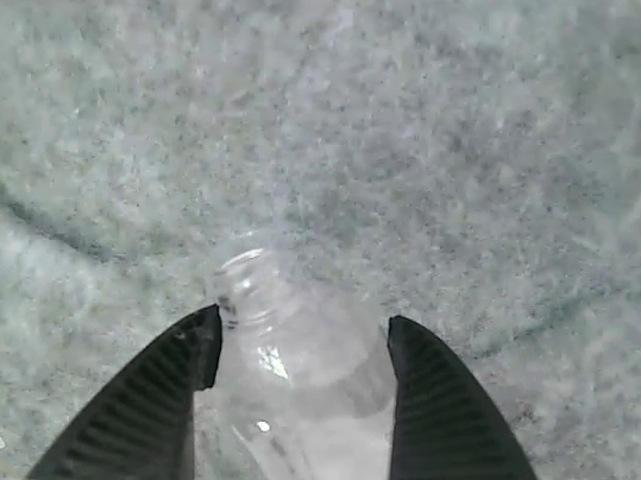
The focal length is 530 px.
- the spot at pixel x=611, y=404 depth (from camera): 7.0 inches
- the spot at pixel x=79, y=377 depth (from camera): 6.7 inches
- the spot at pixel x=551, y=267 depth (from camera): 6.2 inches
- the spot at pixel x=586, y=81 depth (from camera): 5.5 inches
